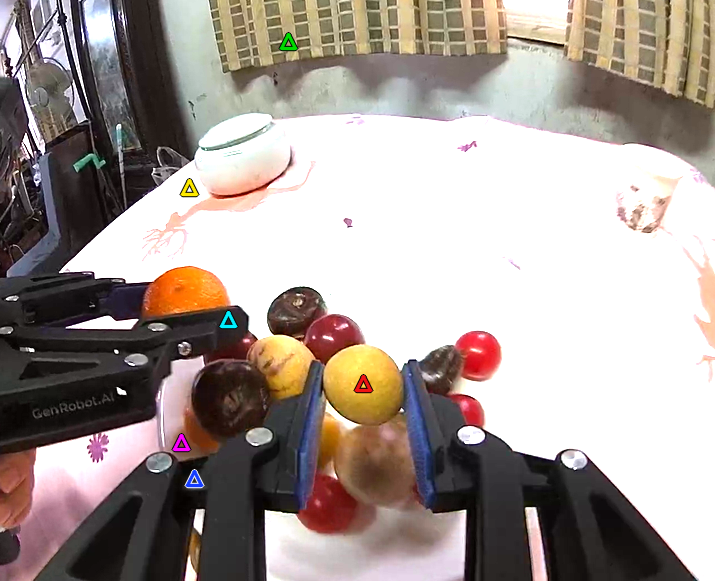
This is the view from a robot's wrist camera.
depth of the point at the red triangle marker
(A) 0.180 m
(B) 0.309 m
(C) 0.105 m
C
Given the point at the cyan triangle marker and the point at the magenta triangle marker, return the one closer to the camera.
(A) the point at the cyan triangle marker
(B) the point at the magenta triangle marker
A
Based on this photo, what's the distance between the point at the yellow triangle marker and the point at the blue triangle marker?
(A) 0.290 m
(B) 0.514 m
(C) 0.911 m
B
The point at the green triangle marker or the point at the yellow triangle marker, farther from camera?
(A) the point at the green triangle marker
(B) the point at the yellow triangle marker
A
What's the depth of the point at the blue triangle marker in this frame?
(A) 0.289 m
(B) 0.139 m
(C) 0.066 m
C
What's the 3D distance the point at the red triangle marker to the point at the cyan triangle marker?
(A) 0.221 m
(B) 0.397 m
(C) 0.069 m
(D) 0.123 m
C
